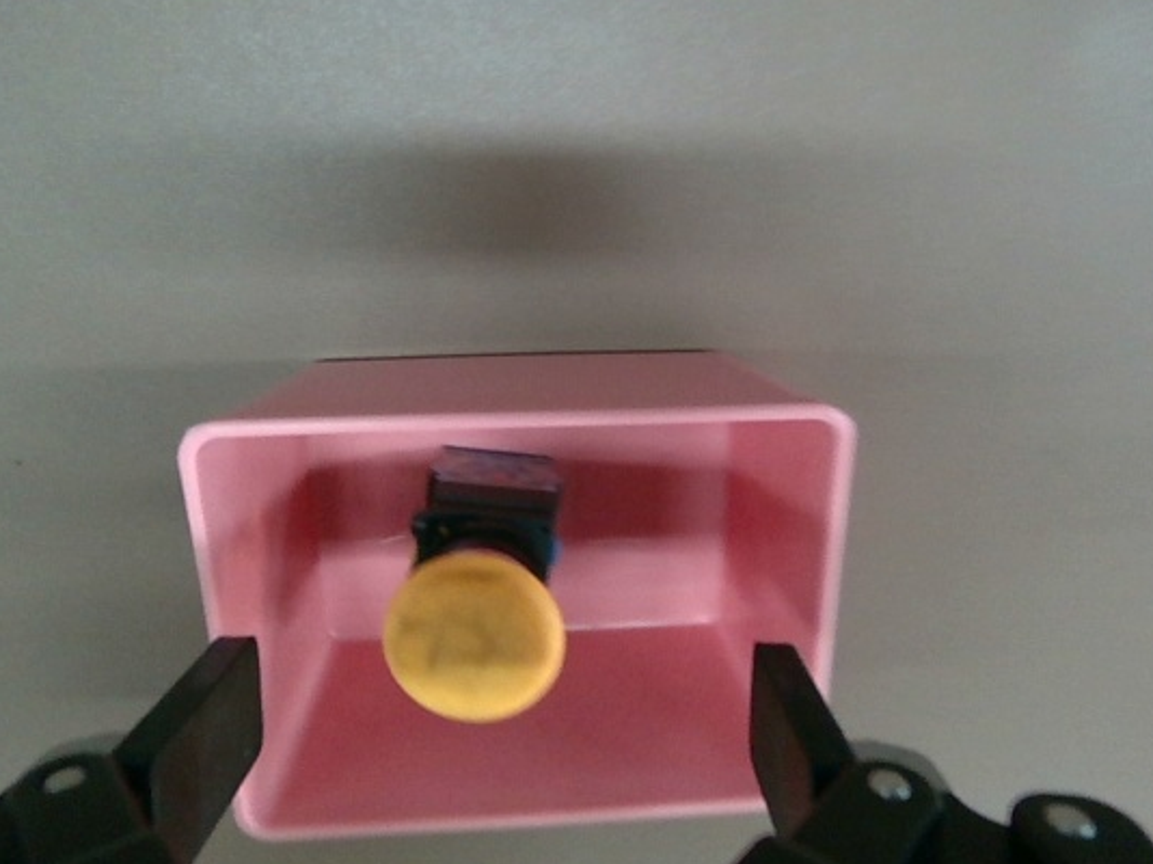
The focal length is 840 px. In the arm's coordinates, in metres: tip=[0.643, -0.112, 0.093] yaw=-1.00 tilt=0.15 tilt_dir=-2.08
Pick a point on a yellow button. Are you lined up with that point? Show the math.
Yellow button: pixel (476, 633)
Spot straight below the gripper: (513, 631)
Offset right in the picture ≈ -0.007 m
Offset up in the picture ≈ 0.000 m
Picture right, in the arm's axes = (cos(yaw), sin(yaw)) = (cos(-1.00), sin(-1.00)) = (0.540, -0.841)
Picture up, in the arm's axes = (-sin(yaw), cos(yaw)) = (0.841, 0.540)
Move = offset right · picture right + offset up · picture up = -0.007 · (0.540, -0.841) + 0.000 · (0.841, 0.540) = (-0.004, 0.006) m
Goal = tip + move = (0.643, -0.112) + (-0.004, 0.006) = (0.639, -0.106) m
Length of the move = √((-0.004)² + 0.006²) = 0.007 m
Lined up (within 0.02 m)? 0.007 < 0.02, so yes
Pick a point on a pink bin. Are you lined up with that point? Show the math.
Pink bin: pixel (810, 508)
Spot straight below the gripper: (513, 631)
Offset right in the picture ≈ 0.072 m
Offset up in the picture ≈ 0.014 m
Picture right, in the arm's axes = (cos(yaw), sin(yaw)) = (cos(-1.00), sin(-1.00)) = (0.540, -0.841)
Picture up, in the arm's axes = (-sin(yaw), cos(yaw)) = (0.841, 0.540)
Move = offset right · picture right + offset up · picture up = 0.072 · (0.540, -0.841) + 0.014 · (0.841, 0.540) = (0.051, -0.053) m
Goal = tip + move = (0.643, -0.112) + (0.051, -0.053) = (0.694, -0.165) m
Length of the move = √(0.051² + (-0.053)²) = 0.074 m
Lined up (within 0.02 m)? 0.074 ≥ 0.02, so no
